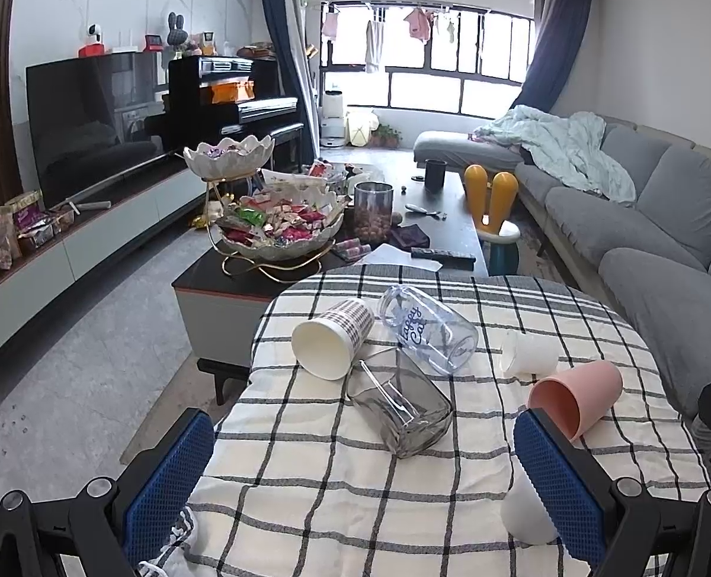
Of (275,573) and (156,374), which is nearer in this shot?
(275,573)

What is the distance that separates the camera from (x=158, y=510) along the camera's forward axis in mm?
64

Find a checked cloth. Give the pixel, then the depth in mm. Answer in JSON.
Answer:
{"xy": [345, 504], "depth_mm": 271}

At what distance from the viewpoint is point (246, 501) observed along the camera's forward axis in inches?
10.42

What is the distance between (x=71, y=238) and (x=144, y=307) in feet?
1.468

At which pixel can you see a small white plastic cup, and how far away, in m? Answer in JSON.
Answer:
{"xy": [528, 353], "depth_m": 0.385}

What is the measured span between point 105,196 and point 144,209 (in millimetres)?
258

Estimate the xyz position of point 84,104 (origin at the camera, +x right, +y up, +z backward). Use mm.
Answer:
(-1378, 959, -1290)

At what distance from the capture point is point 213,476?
28.7 cm

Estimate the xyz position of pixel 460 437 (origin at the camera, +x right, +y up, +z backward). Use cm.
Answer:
(10.6, -15.0, -33.5)

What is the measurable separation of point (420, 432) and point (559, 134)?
2591 mm

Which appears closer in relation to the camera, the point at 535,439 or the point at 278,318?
the point at 535,439

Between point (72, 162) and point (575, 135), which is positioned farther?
point (575, 135)

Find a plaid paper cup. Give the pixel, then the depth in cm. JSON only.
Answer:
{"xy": [333, 335], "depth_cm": 37.2}

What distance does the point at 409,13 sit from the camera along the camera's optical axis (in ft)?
10.229

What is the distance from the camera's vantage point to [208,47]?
6.624 feet

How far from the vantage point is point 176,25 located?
1.768m

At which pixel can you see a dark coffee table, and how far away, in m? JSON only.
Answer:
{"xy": [445, 226], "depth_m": 1.056}

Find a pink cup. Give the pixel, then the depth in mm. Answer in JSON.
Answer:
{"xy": [576, 395], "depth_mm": 287}

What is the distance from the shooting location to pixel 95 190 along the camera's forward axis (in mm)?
1506

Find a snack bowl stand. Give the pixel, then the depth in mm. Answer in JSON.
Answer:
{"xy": [279, 226], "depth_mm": 765}

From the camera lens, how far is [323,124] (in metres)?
4.494

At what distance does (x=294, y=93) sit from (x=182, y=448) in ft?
11.850
